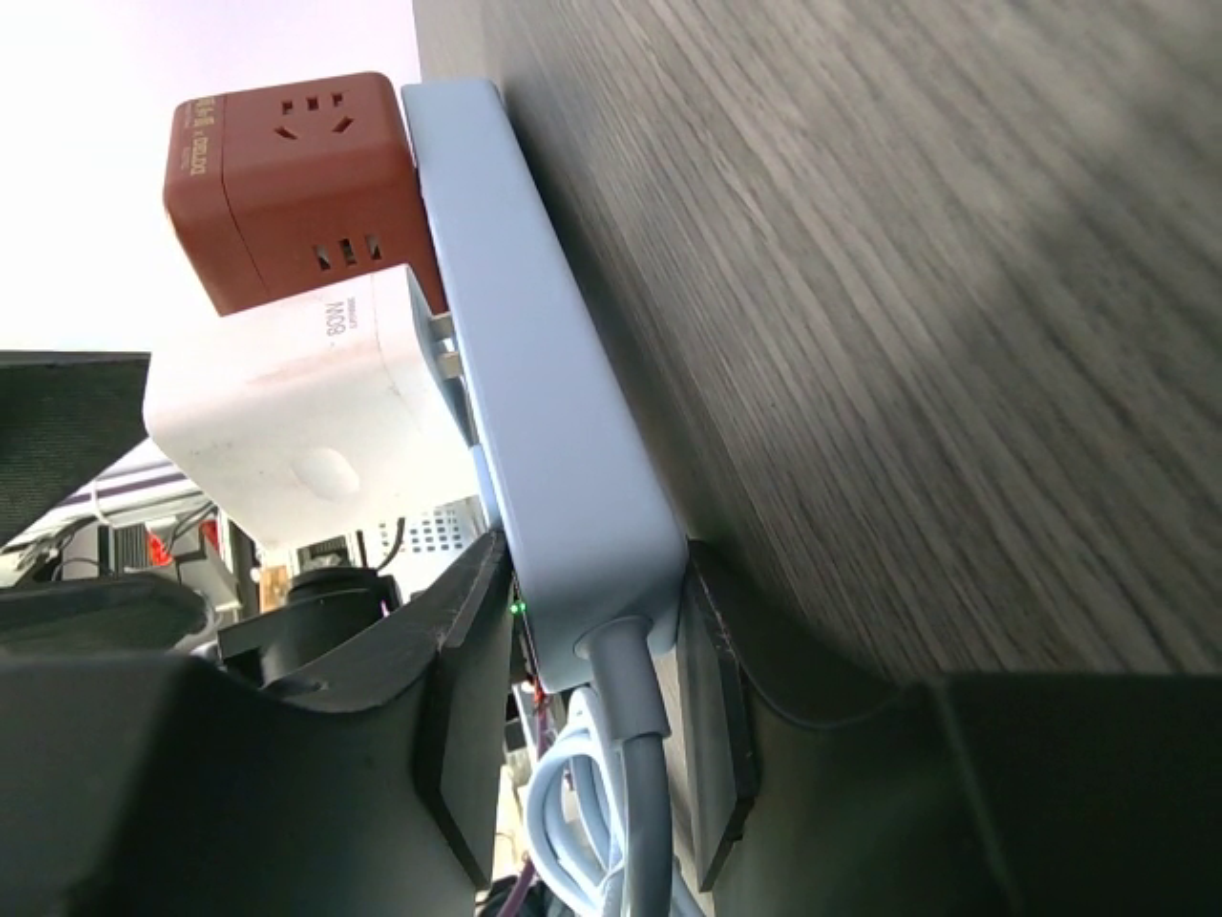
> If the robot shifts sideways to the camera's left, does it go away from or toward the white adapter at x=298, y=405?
Toward.
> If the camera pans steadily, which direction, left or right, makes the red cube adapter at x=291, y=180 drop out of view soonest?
Right.
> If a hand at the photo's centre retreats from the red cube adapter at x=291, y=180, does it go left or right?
Right.
